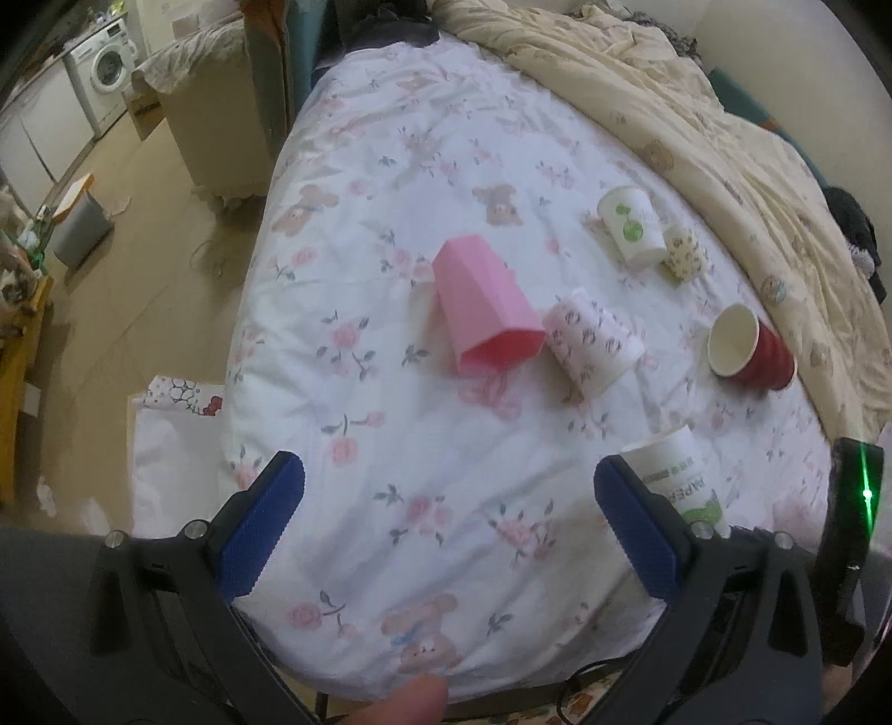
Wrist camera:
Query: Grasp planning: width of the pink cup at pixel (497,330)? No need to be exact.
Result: 6 centimetres
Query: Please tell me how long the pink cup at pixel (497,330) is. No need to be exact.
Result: 11 centimetres
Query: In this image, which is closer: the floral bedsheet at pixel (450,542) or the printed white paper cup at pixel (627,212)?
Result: the floral bedsheet
